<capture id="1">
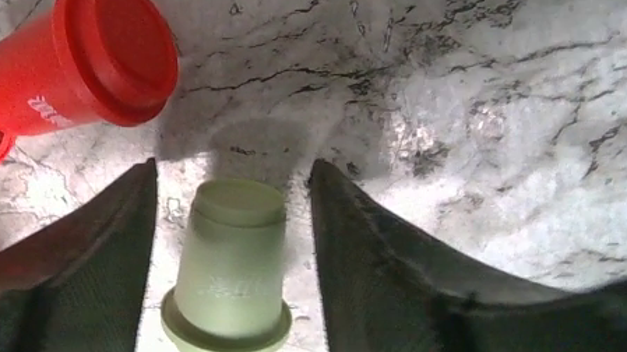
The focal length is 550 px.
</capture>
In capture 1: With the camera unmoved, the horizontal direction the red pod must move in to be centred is right.
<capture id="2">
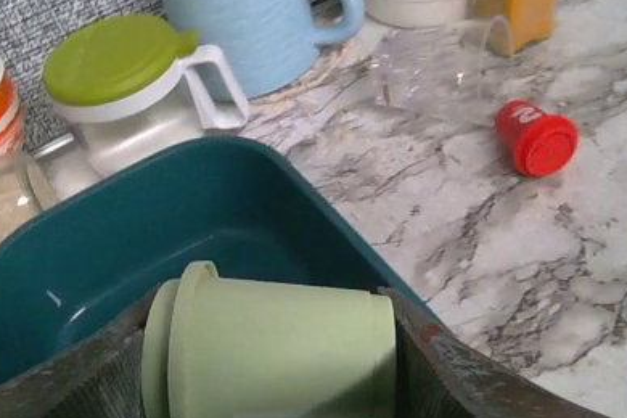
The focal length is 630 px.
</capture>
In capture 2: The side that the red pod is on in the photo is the right.
